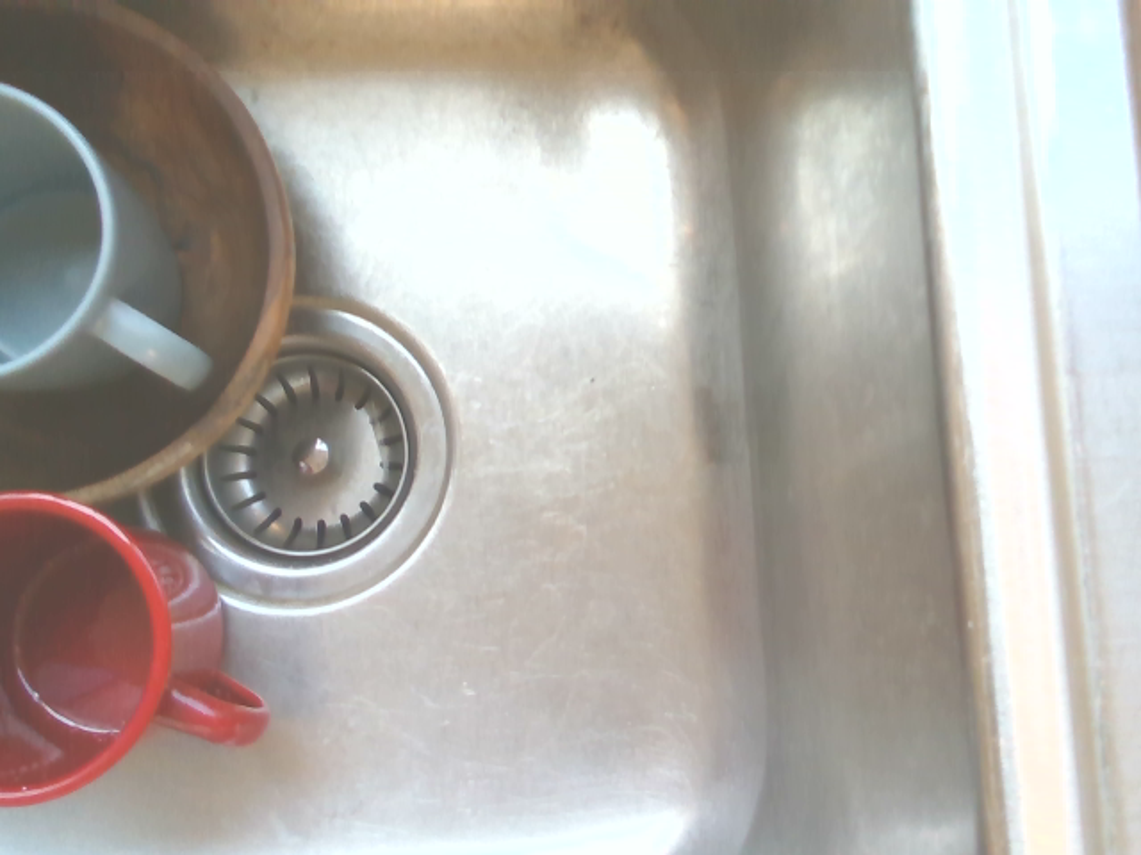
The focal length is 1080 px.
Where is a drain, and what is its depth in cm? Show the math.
Position in the image: (307, 476)
Endpoints: (253, 543), (379, 382)
Apparent size = sqrt((379 - 253)**2 + (543 - 382)**2) = 204 px
Actual size ~ 7.2 cm
Distance from the camera = focal length * actual size / apparent size = 1080 * 7.2 / 204 = 38.1 cm
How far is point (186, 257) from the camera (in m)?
0.383
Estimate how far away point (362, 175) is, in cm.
39.5
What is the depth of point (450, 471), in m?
0.385
